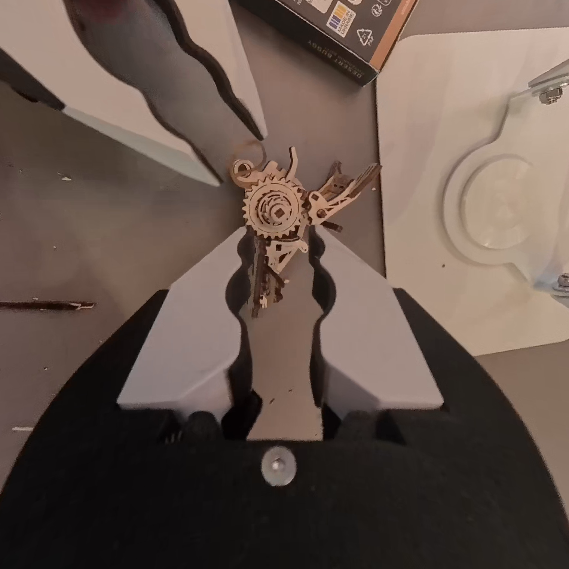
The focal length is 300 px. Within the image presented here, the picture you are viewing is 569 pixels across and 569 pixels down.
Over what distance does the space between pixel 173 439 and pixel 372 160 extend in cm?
19.7

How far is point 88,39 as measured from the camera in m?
0.161

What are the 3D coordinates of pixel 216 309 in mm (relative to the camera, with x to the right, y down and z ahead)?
(-19, 6, 87)

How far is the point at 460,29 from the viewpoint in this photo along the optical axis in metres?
0.185

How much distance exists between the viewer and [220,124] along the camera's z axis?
18.2 centimetres

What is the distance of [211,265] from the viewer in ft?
0.341

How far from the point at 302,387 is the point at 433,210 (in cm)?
15.9

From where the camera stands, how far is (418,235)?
21.2 centimetres

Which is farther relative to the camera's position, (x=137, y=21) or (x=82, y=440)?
(x=137, y=21)

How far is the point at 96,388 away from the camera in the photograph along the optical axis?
0.219 ft

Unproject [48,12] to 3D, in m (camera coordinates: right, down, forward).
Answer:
(-0.072, -0.084, 0.084)

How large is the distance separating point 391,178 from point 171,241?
0.505 feet

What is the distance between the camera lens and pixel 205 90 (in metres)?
0.176

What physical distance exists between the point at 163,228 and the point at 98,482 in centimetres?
16.6

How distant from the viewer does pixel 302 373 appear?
229 mm

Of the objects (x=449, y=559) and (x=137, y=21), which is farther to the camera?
(x=137, y=21)

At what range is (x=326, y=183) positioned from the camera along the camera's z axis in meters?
0.189

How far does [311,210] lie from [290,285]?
0.067 metres

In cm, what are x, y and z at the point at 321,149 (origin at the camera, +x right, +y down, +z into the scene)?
(2.4, -9.1, 19.3)

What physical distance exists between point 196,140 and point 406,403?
0.183m
